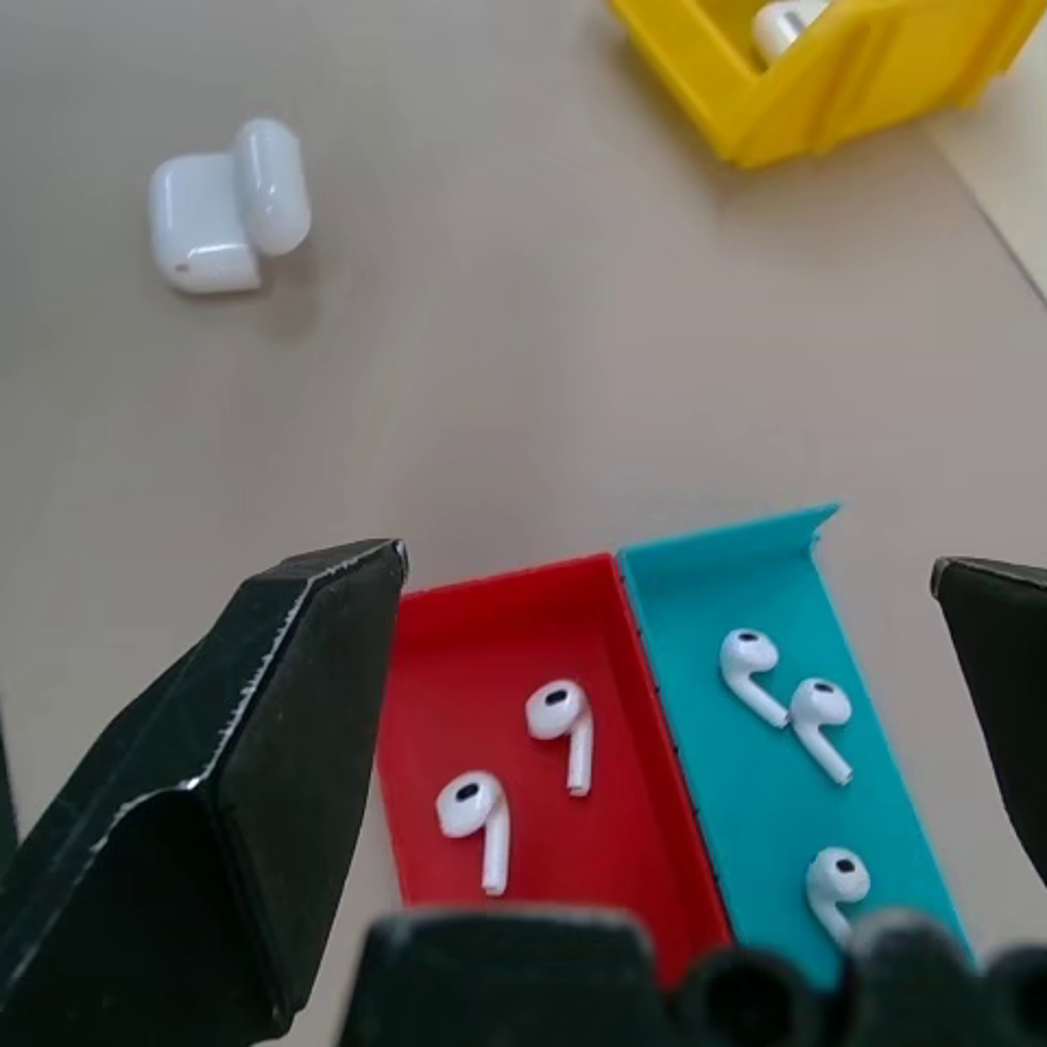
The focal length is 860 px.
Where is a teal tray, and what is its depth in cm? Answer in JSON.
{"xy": [768, 590], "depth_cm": 26.7}
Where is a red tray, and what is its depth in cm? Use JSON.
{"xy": [443, 657], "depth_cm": 24.0}
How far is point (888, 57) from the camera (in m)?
0.32
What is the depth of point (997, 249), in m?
0.35
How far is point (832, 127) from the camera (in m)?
0.34
